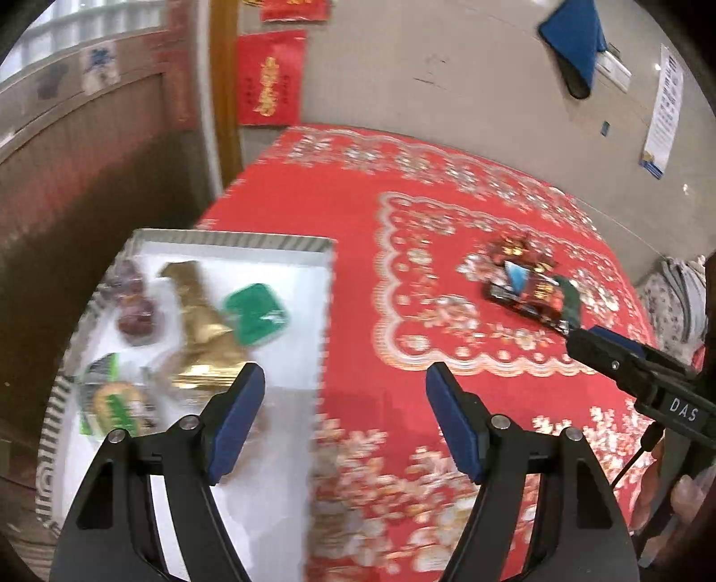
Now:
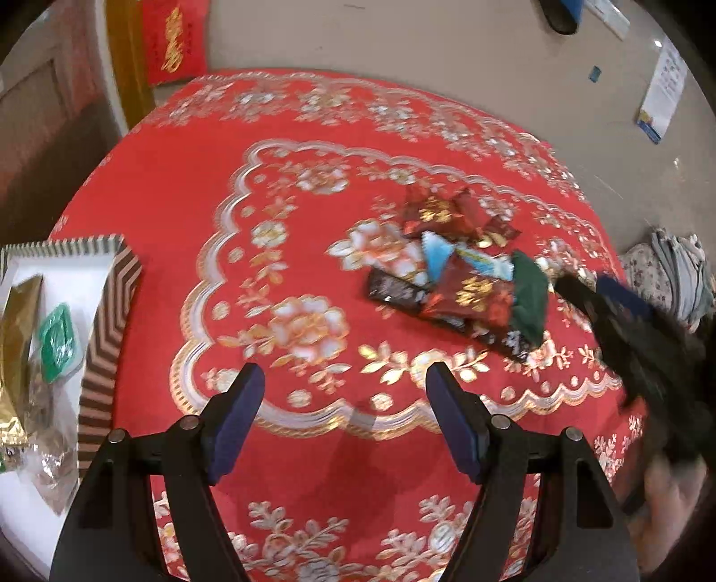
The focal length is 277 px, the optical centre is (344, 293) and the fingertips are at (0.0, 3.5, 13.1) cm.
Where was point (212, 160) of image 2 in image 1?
[353, 200]
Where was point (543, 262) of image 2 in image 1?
[574, 282]
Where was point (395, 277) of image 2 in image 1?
[498, 286]
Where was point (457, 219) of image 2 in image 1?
[525, 253]
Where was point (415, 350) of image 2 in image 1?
[514, 328]
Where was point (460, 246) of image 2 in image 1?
[528, 269]
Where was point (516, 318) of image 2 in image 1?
[565, 313]
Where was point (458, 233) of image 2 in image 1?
[525, 262]
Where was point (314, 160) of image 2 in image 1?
[428, 210]
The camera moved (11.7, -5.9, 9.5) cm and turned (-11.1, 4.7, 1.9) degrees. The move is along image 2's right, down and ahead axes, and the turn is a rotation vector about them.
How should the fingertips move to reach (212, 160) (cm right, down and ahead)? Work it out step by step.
In image 1: (353, 200)
Lens distortion: too large to triangulate
Depth by eye ≈ 24.1 cm
Right of the camera ≈ -13.7 cm
Down from the camera ≈ -13.9 cm
Offset = (right, down, depth) − fingertips = (-13.7, -13.9, 24.1) − (0.0, 3.5, 13.1) = (-13.7, -17.4, 11.0) cm
Between the fingers? no
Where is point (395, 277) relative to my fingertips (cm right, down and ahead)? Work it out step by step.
In image 1: (498, 286)
Lens distortion: too large to triangulate
Depth by eye ≈ 19.5 cm
Right of the camera = (x − centre x) × depth ÷ focal length = (395 − 344) × 19.5 ÷ 277 = 3.6 cm
Down from the camera = (y − centre y) × depth ÷ focal length = (277 − 293) × 19.5 ÷ 277 = -1.1 cm
Offset = (right, down, depth) − fingertips = (3.6, -1.1, 19.5) − (0.0, 3.5, 13.1) = (3.6, -4.6, 6.4) cm
Between the fingers? no
